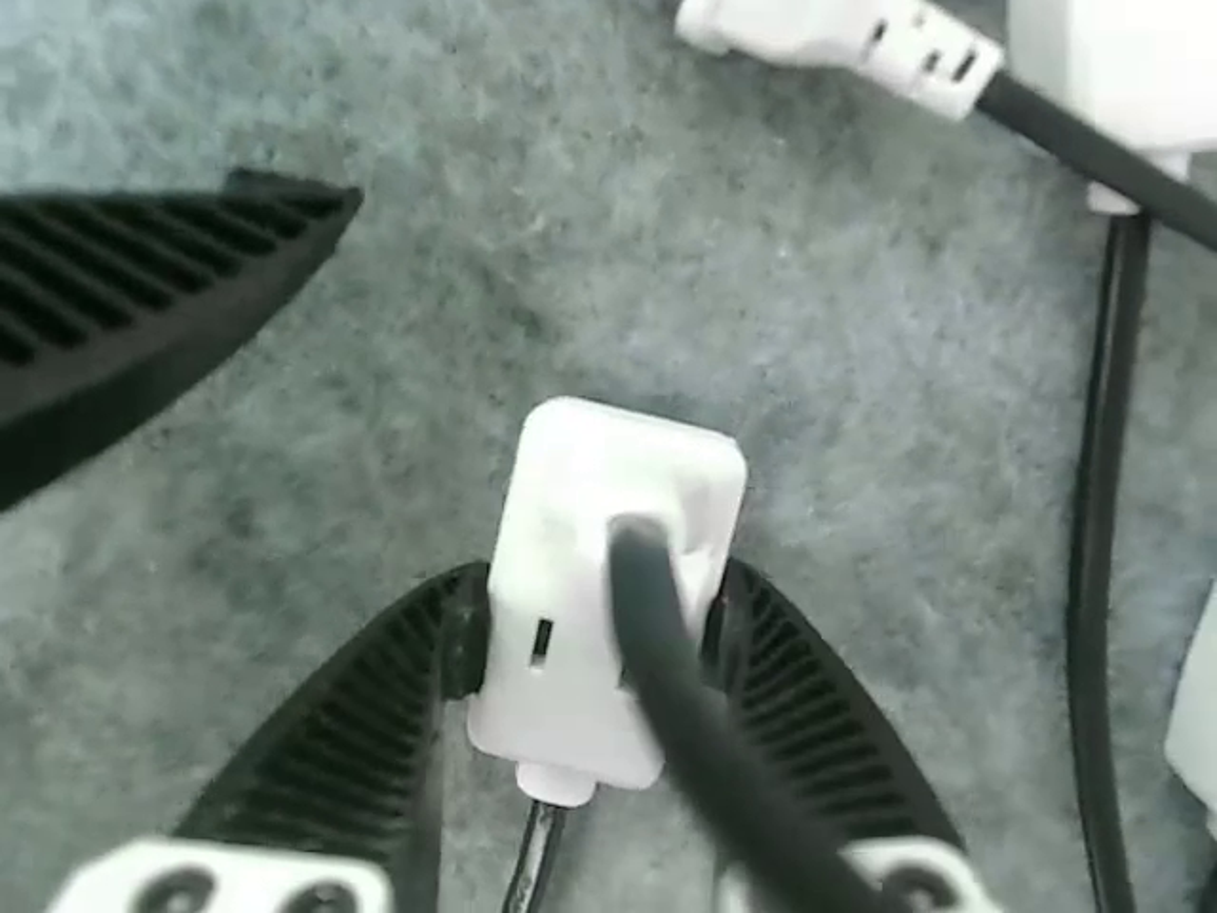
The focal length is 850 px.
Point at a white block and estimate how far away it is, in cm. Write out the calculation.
Position in the image: (609, 495)
Edges: (550, 801), (644, 413)
Size in pixels = sqrt((644 - 550)^2 + (801 - 413)^2) = 399 px
True size: about 5.6 cm
Depth = focal length * true size / size in pixels = 850 * 5.6 / 399 = 11.9 cm
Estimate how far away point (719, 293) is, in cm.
12.6
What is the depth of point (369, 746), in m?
0.090
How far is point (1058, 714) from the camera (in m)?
0.133
